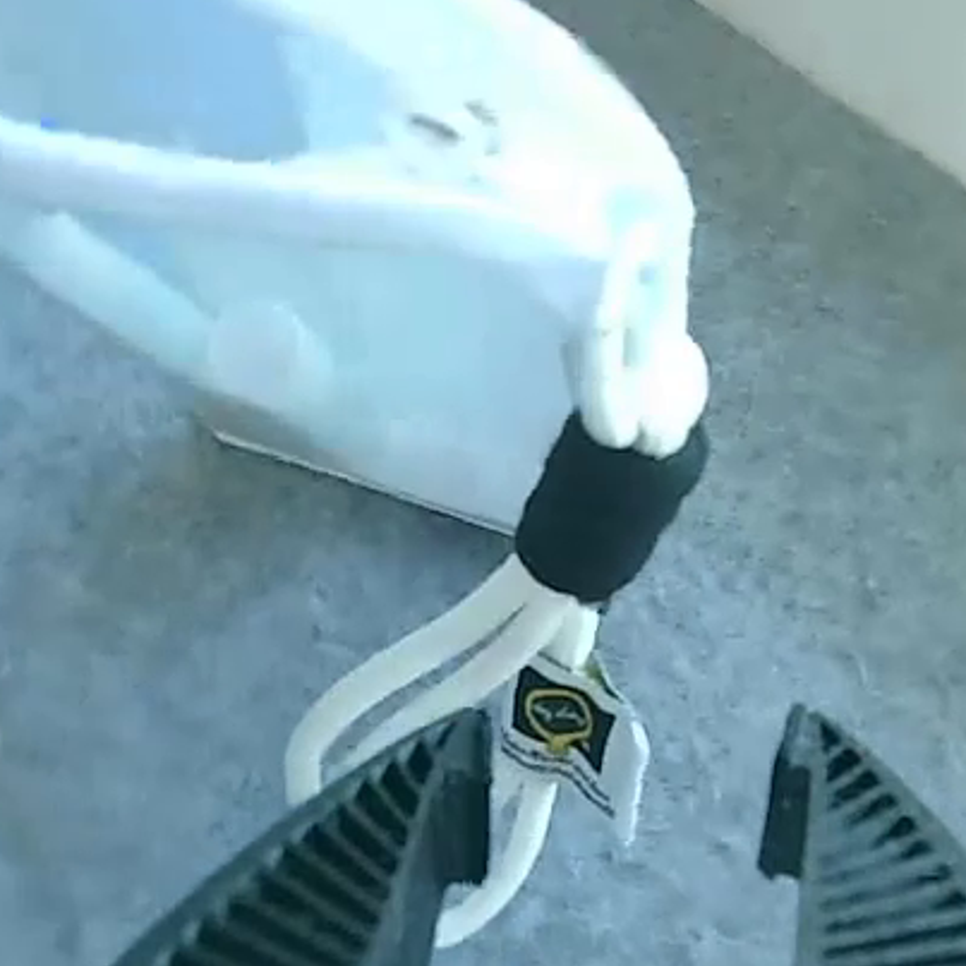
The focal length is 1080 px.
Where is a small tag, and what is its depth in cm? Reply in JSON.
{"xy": [569, 727], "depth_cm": 17.0}
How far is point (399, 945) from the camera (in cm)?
9.8
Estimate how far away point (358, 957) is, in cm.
9.0
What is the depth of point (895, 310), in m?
0.416
